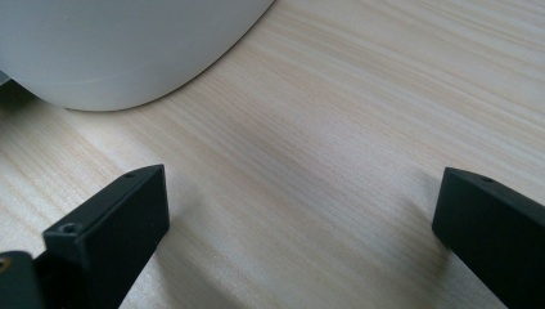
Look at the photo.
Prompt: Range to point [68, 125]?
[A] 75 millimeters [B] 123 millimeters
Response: [B] 123 millimeters

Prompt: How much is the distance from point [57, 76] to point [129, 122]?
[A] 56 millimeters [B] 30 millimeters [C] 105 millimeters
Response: [B] 30 millimeters

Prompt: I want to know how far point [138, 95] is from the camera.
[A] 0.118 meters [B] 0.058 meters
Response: [A] 0.118 meters

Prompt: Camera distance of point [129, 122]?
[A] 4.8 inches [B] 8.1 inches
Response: [A] 4.8 inches

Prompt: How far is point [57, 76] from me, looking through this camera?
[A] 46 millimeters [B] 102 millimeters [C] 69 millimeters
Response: [B] 102 millimeters

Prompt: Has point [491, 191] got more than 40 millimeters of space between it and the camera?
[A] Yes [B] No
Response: [A] Yes

